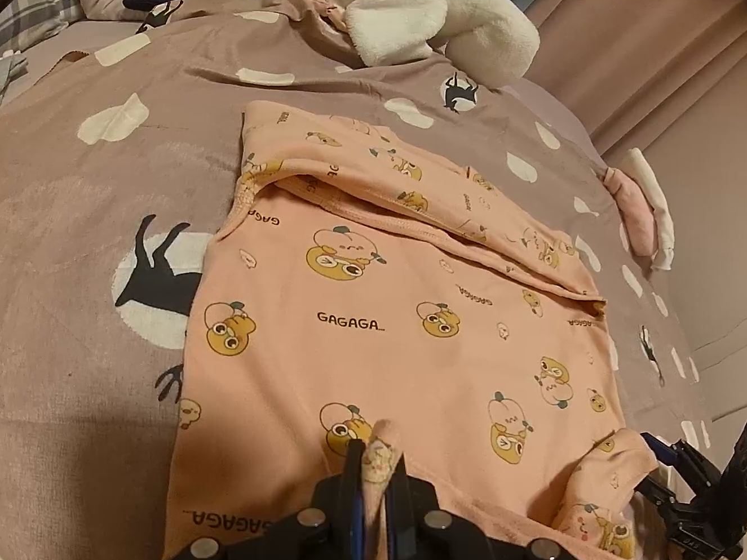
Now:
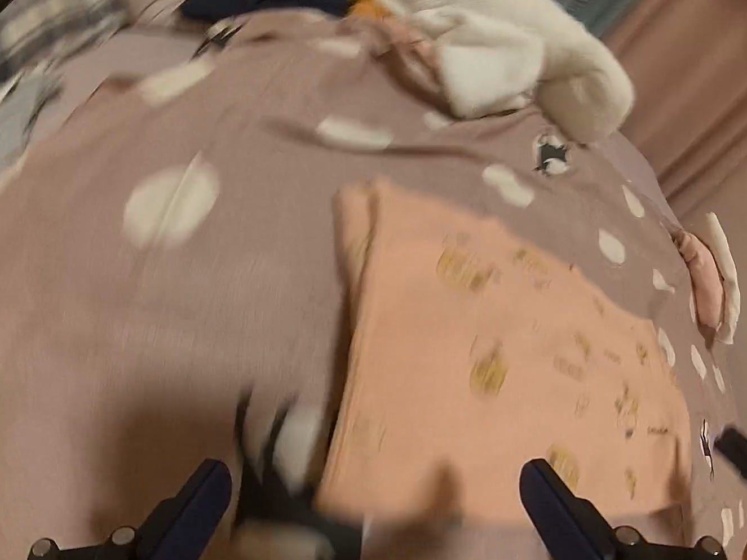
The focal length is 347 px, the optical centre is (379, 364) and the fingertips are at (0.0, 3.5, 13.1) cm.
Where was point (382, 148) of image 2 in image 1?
[289, 83]
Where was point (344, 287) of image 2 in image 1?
[240, 157]
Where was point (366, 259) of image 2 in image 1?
[255, 137]
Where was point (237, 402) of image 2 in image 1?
[142, 219]
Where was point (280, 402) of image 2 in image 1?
[176, 224]
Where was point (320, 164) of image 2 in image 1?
[233, 94]
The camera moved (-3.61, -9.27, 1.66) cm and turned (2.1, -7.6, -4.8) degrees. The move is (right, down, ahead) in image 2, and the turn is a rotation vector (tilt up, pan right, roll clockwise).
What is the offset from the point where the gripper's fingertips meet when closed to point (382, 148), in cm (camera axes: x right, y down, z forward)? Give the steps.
Match in image 1: (289, 83)
Lens distortion: too large to triangulate
Estimated depth ~ 26.2 cm
Right of the camera ~ 0.2 cm
Down from the camera ~ -18.9 cm
Offset = (right, down, depth) - fingertips = (0.2, -18.9, 26.2) - (0.0, 3.5, 13.1) = (0.2, -22.4, 13.1) cm
Between the fingers? no
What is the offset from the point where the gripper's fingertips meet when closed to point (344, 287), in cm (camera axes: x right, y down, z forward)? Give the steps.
Match in image 1: (240, 157)
Lens distortion: too large to triangulate
Estimated depth ~ 18.5 cm
Right of the camera = (x - centre x) * depth / focal length = (344 - 379) * 18.5 / 347 = -1.9 cm
Down from the camera = (y - centre y) * depth / focal length = (287 - 364) * 18.5 / 347 = -4.1 cm
Offset = (right, down, depth) - fingertips = (-1.9, -4.1, 18.5) - (0.0, 3.5, 13.1) = (-1.9, -7.6, 5.4) cm
Between the fingers? no
